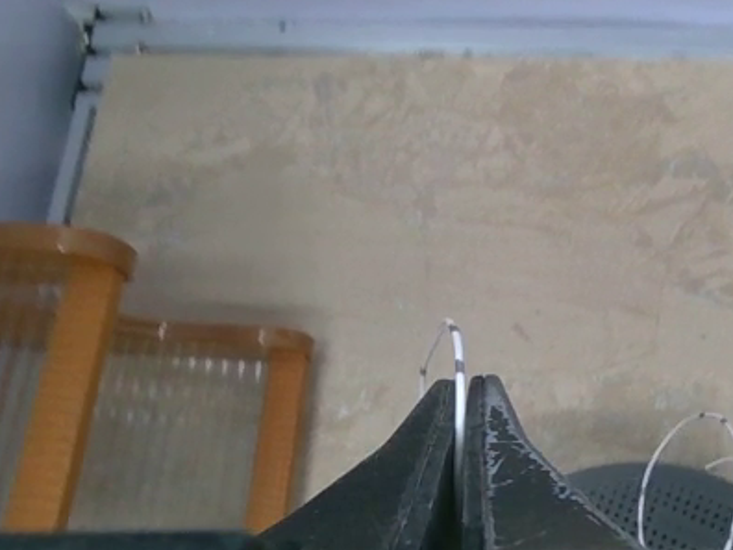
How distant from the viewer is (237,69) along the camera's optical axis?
553 millimetres

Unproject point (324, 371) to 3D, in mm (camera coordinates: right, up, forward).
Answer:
(-22, -55, 469)

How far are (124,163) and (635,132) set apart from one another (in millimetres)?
327

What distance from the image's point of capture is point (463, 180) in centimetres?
49.4

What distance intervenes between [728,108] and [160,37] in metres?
0.39

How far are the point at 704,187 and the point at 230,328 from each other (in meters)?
0.29

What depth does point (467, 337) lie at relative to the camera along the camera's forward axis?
1.511 feet

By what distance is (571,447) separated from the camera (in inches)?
16.86

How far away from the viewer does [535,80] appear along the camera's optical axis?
0.51m

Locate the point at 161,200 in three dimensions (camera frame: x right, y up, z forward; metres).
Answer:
(-0.125, 0.047, 0.527)

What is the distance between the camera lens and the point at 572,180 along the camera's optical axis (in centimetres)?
48.1

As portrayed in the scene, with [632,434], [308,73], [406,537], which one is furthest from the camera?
[308,73]

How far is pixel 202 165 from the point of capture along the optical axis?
1.744ft

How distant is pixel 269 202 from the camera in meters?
0.51

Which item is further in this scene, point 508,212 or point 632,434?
point 508,212

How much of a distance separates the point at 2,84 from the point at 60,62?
0.05 metres

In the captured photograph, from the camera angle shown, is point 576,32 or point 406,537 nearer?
point 406,537

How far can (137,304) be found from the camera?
0.51 meters

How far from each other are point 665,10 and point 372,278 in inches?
10.53

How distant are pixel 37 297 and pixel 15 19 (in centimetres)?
26.3

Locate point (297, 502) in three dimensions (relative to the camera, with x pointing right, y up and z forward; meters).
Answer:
(-0.036, -0.123, 0.448)

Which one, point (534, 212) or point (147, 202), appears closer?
point (534, 212)

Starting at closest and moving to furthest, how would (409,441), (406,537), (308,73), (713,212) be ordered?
(406,537), (409,441), (713,212), (308,73)
